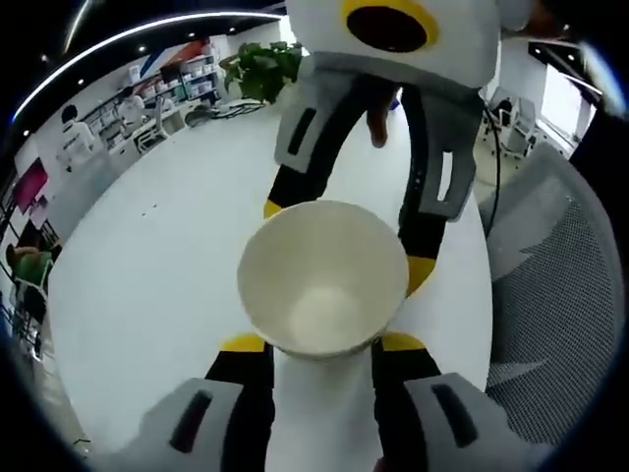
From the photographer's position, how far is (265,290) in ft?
0.31

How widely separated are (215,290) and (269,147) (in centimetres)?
35.2

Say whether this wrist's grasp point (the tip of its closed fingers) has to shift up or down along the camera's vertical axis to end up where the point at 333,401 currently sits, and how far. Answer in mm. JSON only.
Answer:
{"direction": "down", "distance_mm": 92}

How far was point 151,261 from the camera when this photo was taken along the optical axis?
9.75 inches

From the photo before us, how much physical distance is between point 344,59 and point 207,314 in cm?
24.8

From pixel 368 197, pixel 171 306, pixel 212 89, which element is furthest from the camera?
pixel 212 89

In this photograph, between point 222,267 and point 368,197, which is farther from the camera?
point 368,197

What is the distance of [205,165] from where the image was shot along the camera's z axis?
42.4cm

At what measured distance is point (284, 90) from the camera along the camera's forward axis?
0.59m

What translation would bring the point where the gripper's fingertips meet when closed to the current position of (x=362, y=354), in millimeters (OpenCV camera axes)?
(40, 56, 37)

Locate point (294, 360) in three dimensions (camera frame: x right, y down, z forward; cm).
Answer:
(-2.3, 11.3, 16.2)

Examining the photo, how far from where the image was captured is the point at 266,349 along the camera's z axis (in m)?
0.08

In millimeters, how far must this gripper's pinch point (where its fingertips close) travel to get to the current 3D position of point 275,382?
92

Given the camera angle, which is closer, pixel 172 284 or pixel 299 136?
pixel 299 136

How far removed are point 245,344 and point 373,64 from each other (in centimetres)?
14.0

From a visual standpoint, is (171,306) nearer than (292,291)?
No

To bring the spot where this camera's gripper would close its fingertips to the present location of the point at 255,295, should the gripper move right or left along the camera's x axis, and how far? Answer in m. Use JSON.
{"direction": "left", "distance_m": 0.026}

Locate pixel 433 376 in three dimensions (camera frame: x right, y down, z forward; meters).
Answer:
(0.042, 0.052, 0.055)

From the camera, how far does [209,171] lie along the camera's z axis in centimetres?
40.0

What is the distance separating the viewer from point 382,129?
0.453 ft

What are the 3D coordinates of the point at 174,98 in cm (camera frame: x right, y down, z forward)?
(-291.4, -272.1, 269.8)

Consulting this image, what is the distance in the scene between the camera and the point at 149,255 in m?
0.26

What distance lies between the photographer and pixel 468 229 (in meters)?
0.24

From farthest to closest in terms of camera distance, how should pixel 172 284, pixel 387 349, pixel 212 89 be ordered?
1. pixel 212 89
2. pixel 172 284
3. pixel 387 349

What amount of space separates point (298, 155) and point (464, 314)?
0.22 metres

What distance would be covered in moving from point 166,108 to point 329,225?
4.49m

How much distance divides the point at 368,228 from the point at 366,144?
378mm
